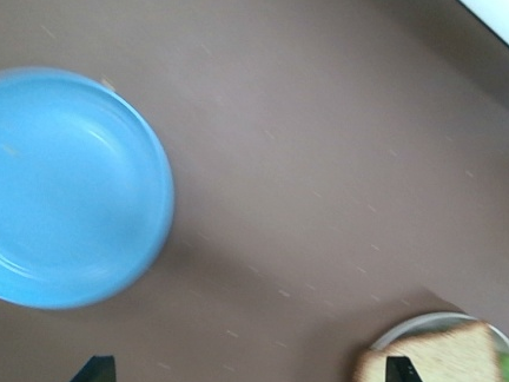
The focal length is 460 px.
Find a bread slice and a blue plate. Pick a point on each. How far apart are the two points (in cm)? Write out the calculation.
Bread slice: at (456, 361), depth ~ 43.7 cm
Blue plate: at (43, 178), depth ~ 39.8 cm
Gap across the image ~ 41.6 cm
Depth gap = 43.7 - 39.8 = 3.9 cm
Straight-line distance = sqrt(gap across the image**2 + depth gap**2) = sqrt(41.6**2 + 3.9**2) = 41.8 cm
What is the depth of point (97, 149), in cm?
40.3
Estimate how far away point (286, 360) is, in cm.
46.3
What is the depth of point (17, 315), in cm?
41.3
